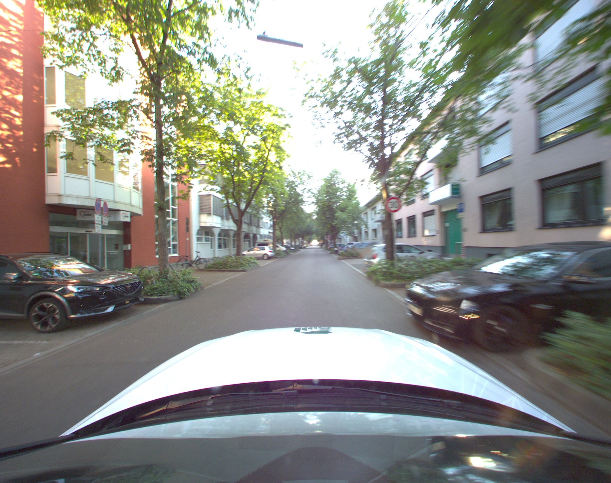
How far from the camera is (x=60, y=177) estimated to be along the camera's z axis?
951 centimetres

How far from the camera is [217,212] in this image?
22.8m

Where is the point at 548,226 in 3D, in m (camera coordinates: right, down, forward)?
(9.14, -0.50, 8.77)

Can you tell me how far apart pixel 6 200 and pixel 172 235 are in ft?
33.3

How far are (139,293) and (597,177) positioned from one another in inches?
546

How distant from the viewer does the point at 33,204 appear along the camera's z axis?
905 cm

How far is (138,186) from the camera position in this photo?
42.5 ft

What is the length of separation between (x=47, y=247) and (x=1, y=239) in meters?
1.43

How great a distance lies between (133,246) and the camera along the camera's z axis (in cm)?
1392

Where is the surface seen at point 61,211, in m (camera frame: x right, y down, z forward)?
(-10.90, -1.26, 10.04)

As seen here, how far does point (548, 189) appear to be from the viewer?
919cm

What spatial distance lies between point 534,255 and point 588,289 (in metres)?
1.84

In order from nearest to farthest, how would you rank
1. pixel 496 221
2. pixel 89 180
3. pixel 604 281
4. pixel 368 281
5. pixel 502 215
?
1. pixel 604 281
2. pixel 368 281
3. pixel 89 180
4. pixel 496 221
5. pixel 502 215

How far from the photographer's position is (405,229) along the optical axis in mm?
22514

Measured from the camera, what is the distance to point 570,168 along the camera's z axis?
25.9ft

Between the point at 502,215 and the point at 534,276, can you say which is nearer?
the point at 534,276

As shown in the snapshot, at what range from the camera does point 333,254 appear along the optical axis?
105 feet

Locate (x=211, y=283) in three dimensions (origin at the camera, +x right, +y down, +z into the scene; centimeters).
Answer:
(-432, 185, 1000)

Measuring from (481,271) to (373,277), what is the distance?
4.80 metres

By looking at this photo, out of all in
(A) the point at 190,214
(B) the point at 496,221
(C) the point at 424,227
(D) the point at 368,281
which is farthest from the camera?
(A) the point at 190,214

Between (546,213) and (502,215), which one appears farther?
(502,215)

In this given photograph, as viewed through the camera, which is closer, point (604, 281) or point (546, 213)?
point (604, 281)

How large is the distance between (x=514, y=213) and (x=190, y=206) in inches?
873
